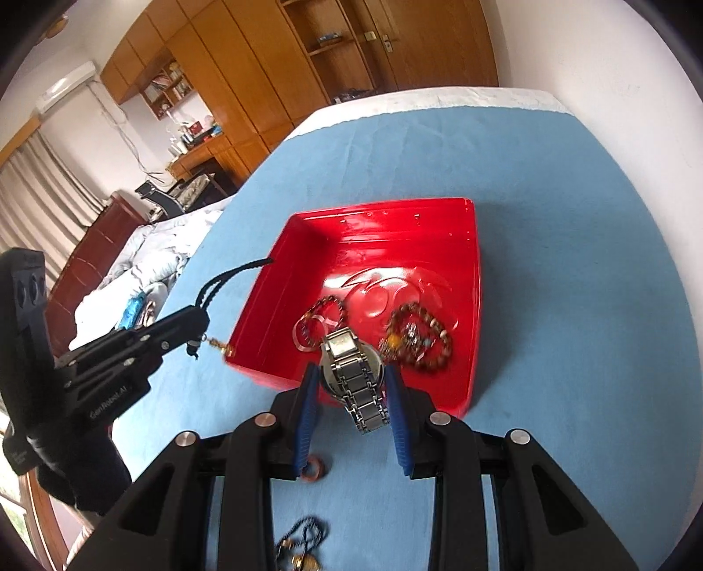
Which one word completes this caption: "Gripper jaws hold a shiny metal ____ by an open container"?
Watch
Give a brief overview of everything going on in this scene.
A black gripper holds a silver watch at the near edge of a red tray that has beaded bracelets in it. The tray sits on a blue surface, with a ring and a black corded item lying nearby. Behind it are a bed with white bedding, a curtain and tall wooden cabinets.
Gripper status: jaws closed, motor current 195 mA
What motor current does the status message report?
The reported motor current is 195 mA.
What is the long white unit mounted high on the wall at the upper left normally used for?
Cooling the room's air
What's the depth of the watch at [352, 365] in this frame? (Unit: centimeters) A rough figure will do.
12
